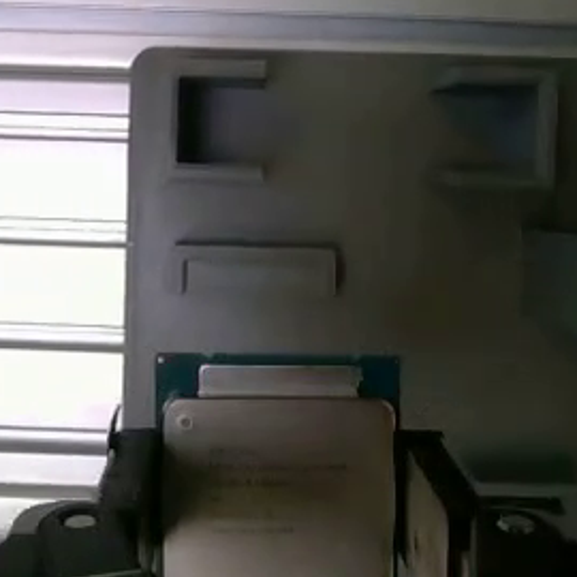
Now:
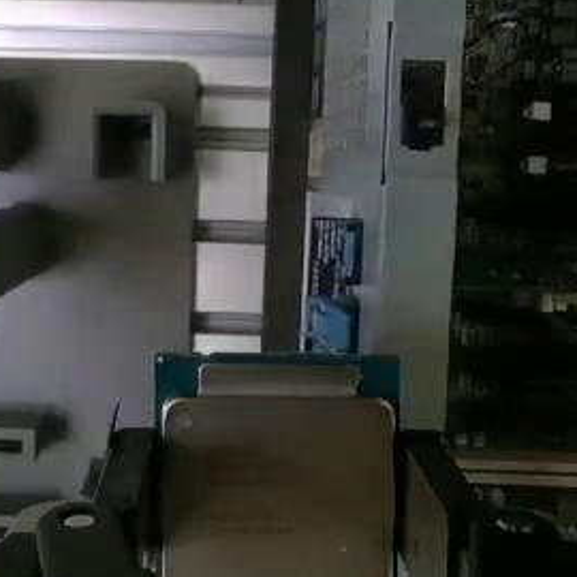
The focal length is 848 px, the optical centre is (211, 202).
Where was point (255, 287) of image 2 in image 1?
out of view
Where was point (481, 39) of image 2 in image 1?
out of view
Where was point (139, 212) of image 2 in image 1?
out of view
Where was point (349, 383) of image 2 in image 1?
on the gripper
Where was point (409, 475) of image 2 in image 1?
on the gripper
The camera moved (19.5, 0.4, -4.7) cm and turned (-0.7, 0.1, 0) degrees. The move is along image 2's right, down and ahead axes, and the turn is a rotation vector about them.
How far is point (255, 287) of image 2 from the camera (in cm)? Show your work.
Same point in image 1: out of view, so can't triangulate
Estimated depth: about 36.2 cm
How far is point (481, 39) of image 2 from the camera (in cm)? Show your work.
Same point in image 1: out of view, so can't triangulate
Estimated depth: about 33.3 cm
